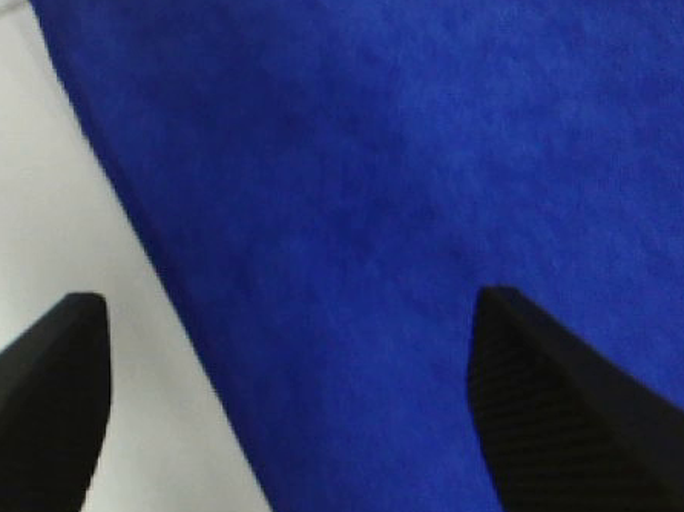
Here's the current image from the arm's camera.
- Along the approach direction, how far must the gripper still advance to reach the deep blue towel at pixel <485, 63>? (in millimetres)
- About 166 mm
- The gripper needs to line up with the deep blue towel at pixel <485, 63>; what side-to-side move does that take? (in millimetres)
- 75 mm right
